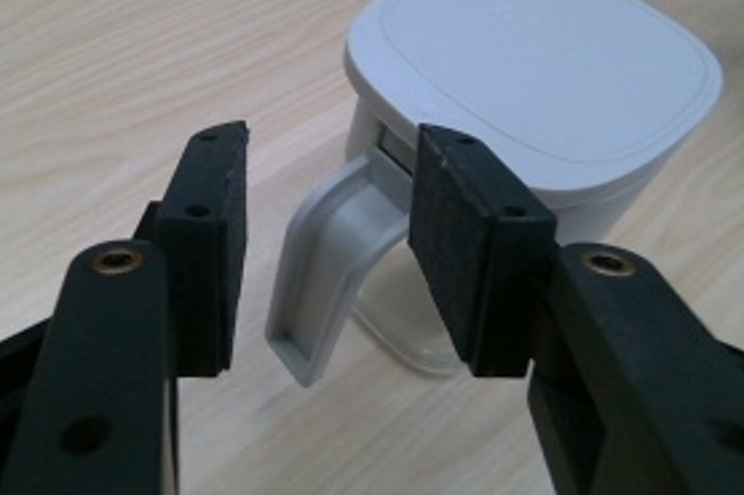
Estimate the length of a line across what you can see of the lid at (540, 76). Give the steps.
Actual span ≈ 7.6 cm
Endpoints: (372, 5), (681, 136)
Span in the image = √((681 − 372)² + (136 − 5)²) = 336 px
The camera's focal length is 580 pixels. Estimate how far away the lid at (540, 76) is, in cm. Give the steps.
Depth = focal length × actual span / span in the image = 580 × 7.6 / 336 = 13.1 cm
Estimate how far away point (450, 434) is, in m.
0.192
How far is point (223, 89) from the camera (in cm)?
29.0
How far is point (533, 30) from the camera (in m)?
0.145
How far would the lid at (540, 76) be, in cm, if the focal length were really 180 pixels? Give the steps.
Depth = focal length × actual span / span in the image = 180 × 7.6 / 336 = 4.1 cm
